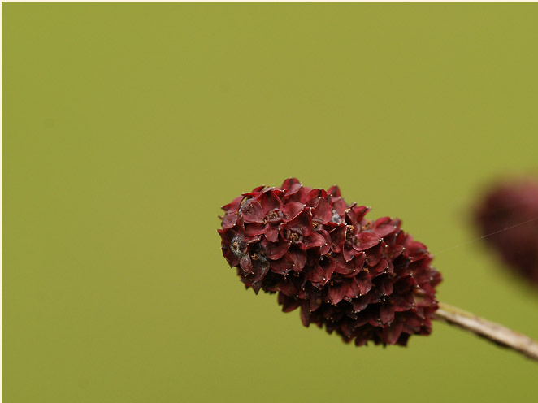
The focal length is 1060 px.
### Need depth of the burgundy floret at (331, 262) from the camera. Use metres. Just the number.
0.090

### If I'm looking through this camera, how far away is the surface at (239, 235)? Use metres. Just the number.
0.090

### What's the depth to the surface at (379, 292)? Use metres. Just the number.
0.092

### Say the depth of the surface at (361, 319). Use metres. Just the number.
0.093

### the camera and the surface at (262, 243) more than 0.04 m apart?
Yep.

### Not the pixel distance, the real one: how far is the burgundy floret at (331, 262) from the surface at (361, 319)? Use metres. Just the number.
0.006

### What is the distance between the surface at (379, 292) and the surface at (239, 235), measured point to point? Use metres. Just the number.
0.013

